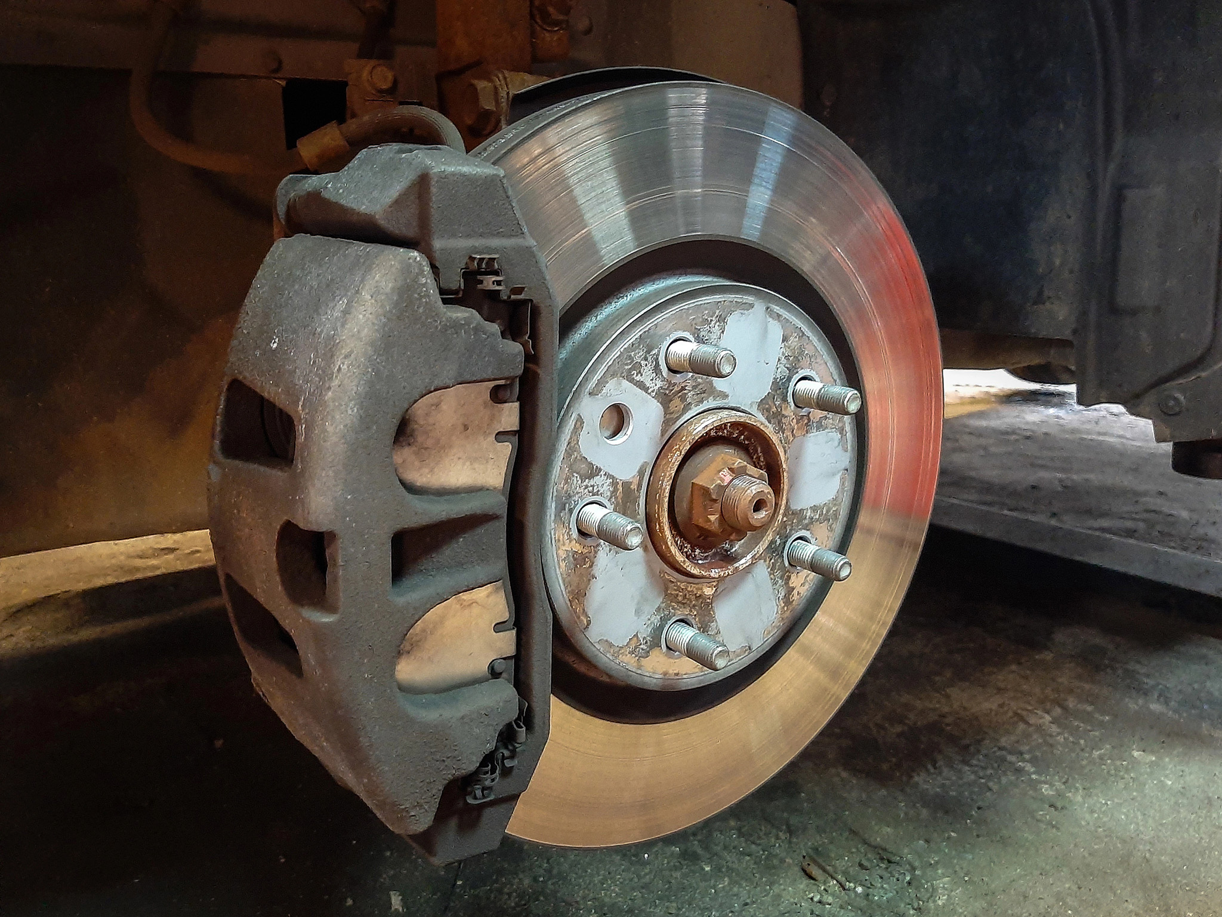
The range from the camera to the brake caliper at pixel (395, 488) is 45.4 cm.
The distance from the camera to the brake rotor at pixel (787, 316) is 59.1 cm.
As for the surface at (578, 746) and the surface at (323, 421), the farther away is the surface at (578, 746).
